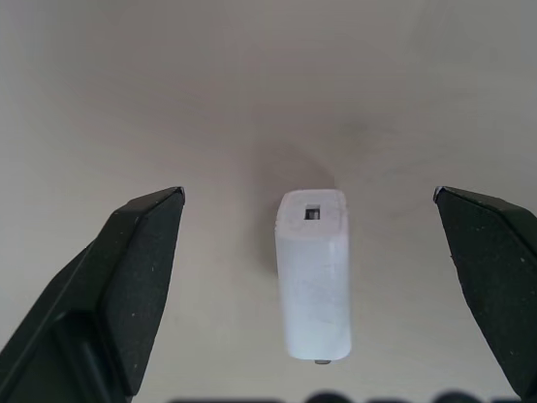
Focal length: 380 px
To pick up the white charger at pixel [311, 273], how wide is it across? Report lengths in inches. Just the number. 1.0
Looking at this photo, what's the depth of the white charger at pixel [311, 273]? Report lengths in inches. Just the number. 5.0
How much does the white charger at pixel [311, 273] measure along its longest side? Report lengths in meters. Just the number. 0.062
